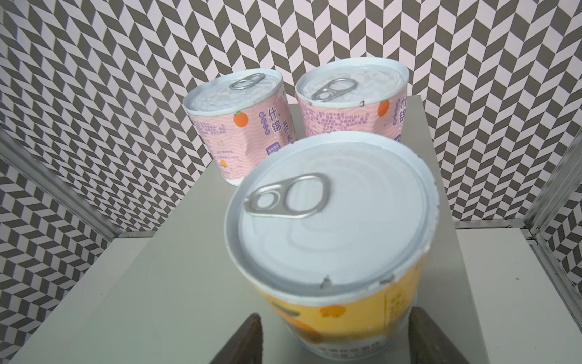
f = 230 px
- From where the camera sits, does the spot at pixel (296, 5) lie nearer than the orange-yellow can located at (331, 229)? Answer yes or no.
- No.
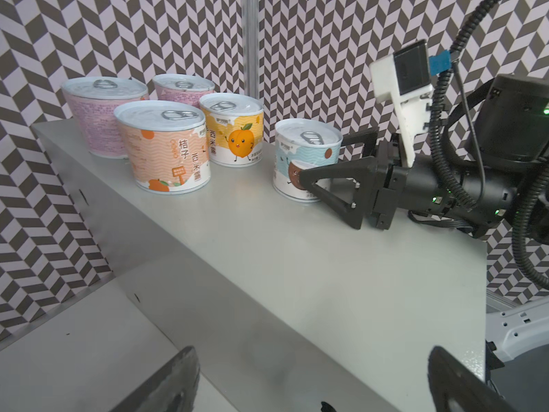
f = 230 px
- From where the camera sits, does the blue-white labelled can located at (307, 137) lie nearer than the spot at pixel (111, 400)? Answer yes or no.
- Yes.
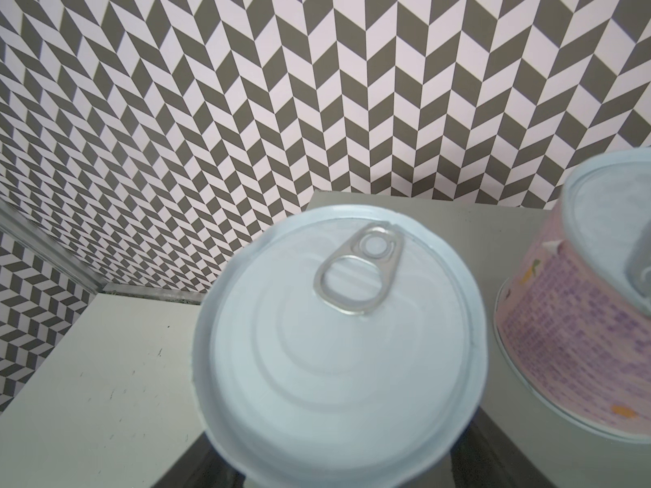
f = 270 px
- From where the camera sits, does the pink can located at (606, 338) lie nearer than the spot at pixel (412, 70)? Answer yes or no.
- Yes.
